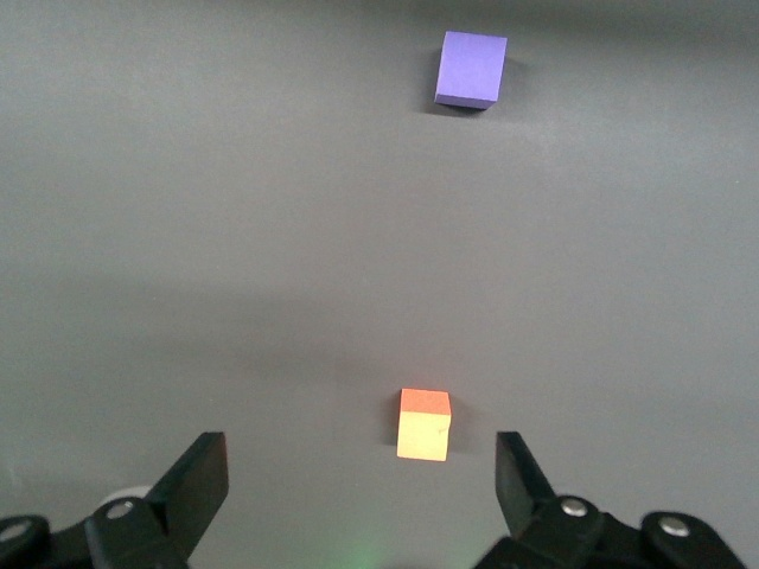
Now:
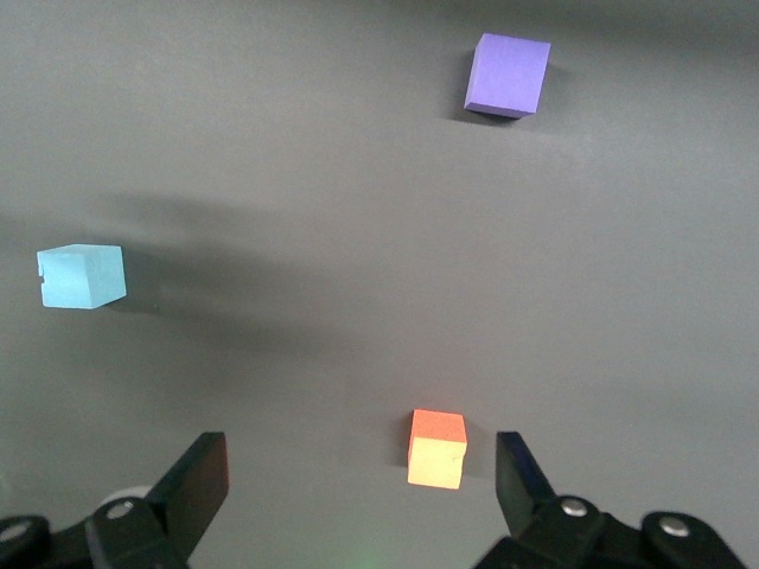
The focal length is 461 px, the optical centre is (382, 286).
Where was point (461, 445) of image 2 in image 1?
[446, 417]
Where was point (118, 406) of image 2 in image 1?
[120, 396]
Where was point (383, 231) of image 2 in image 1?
[365, 219]
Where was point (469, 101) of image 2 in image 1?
[437, 94]
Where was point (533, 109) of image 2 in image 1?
[494, 98]
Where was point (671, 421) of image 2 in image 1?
[646, 391]
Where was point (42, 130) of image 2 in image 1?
[47, 137]
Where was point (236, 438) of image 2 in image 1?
[234, 423]
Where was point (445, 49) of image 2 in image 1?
[414, 48]
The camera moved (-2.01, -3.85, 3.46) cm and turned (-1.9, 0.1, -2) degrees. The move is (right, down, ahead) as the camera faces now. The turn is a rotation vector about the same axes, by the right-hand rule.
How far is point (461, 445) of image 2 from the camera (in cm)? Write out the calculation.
In image 1: (446, 417)
Lens distortion: small
Corrected for the turn = (446, 417) rotated by (1.9, -0.1, 2) degrees = (440, 403)
Shift in y = 403 - 445 = -42 px
Pixels from centre = 403 - 286 = 117 px
Depth = (focal length × move down - pixels from centre × move ahead) / shift = (461 × (-3.85) - 117 × 3.46) / (-42) = (-1774.85 - 404.82) / (-42) = -2179.67 / (-42) = 51.9 cm
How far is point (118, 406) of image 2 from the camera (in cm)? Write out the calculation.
In image 1: (120, 396)
Lens distortion: small
Corrected for the turn = (120, 396) rotated by (1.9, -0.1, 2) degrees = (117, 371)
Shift in y = 371 - 406 = -35 px
Pixels from centre = 371 - 286 = 85 px
Depth = (focal length × move down - pixels from centre × move ahead) / shift = (461 × (-3.85) - 85 × 3.46) / (-35) = (-1774.85 - 294.1) / (-35) = -2068.95 / (-35) = 59.1 cm
